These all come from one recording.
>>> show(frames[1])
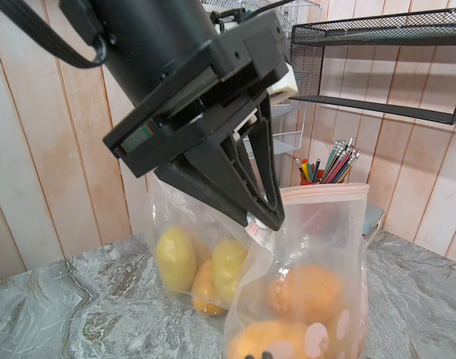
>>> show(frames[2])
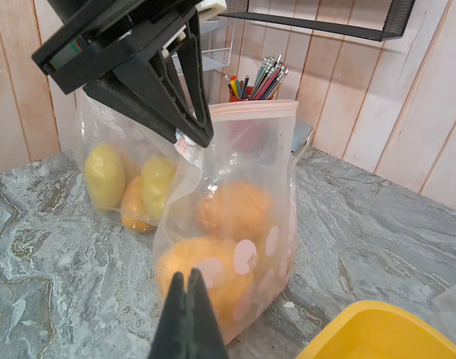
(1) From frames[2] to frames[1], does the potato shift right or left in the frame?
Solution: right
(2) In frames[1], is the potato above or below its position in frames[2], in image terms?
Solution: below
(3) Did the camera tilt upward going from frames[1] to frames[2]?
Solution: no
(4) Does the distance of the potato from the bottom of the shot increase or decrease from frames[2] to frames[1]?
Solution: decrease
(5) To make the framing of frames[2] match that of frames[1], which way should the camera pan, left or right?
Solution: left
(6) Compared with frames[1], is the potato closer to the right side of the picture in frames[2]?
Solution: no
